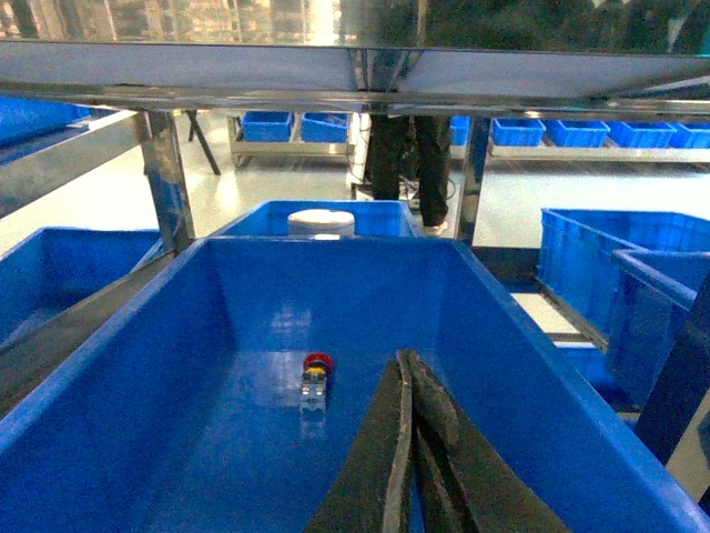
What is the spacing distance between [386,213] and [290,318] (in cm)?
47.4

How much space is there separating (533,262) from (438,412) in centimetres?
108.5

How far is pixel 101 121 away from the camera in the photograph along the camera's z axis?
0.817 m

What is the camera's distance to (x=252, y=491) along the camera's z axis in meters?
0.432

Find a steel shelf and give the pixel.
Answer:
[355,79]

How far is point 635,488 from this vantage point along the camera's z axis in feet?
0.751

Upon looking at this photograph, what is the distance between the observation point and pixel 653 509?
0.216 m

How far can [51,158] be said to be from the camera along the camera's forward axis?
2.193 feet

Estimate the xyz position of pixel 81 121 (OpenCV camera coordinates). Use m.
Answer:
(-0.517, -0.281, 0.817)

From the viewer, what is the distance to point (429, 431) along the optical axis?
0.077 metres

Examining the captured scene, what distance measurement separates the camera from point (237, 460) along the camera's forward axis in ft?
1.535

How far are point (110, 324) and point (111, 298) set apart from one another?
0.467 metres

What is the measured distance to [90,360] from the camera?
0.327 meters

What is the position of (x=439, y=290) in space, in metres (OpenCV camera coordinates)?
(0.107, 0.022, 0.635)

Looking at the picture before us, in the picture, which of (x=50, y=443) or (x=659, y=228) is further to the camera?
(x=659, y=228)

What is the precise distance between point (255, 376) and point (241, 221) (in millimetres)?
346

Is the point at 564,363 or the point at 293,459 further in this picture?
the point at 293,459

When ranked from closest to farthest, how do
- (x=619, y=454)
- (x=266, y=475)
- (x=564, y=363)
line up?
(x=619, y=454)
(x=564, y=363)
(x=266, y=475)
